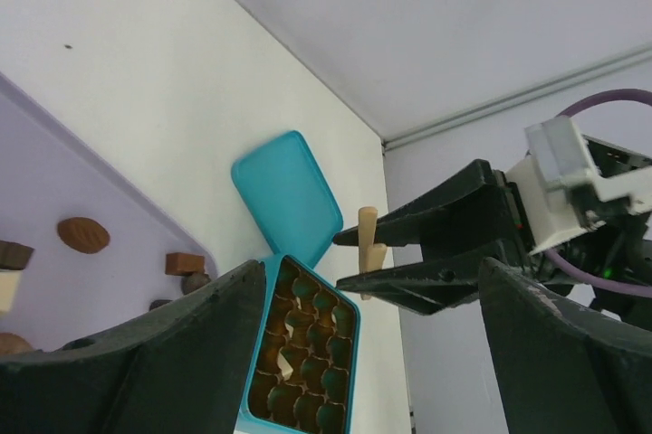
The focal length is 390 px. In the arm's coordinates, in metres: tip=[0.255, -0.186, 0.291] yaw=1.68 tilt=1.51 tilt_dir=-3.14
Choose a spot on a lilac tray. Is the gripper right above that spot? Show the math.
Lilac tray: at (51, 181)
Going straight down, the gripper lands at: (11, 355)
Offset right in the image ≈ -0.028 m, ignoring height (the point only appears right of the landing spot because of the viewpoint)
Offset up in the image ≈ 0.126 m
Image right, in the arm's axes = (cos(yaw), sin(yaw)) = (cos(1.68), sin(1.68)) = (-0.109, 0.994)
Image up, in the arm's axes = (-sin(yaw), cos(yaw)) = (-0.994, -0.109)
Move = offset right · image right + offset up · image up = -0.028 · (-0.109, 0.994) + 0.126 · (-0.994, -0.109) = (-0.122, -0.042) m
Goal = tip + move = (0.255, -0.186) + (-0.122, -0.042) = (0.133, -0.228) m
Distance to move = √((-0.122)² + (-0.042)²) = 0.129 m
Lined up (within 0.02 m)? 0.129 ≥ 0.02, so no
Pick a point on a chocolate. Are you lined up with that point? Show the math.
Chocolate: at (8, 255)
Going straight down, the gripper lands at: (11, 355)
Offset right in the image ≈ -0.033 m
Offset up in the image ≈ 0.054 m
Image right, in the arm's axes = (cos(yaw), sin(yaw)) = (cos(1.68), sin(1.68)) = (-0.109, 0.994)
Image up, in the arm's axes = (-sin(yaw), cos(yaw)) = (-0.994, -0.109)
Move = offset right · image right + offset up · image up = -0.033 · (-0.109, 0.994) + 0.054 · (-0.994, -0.109) = (-0.050, -0.039) m
Goal = tip + move = (0.255, -0.186) + (-0.050, -0.039) = (0.205, -0.225) m
Distance to move = √((-0.050)² + (-0.039)²) = 0.063 m
Lined up (within 0.02 m)? 0.063 ≥ 0.02, so no
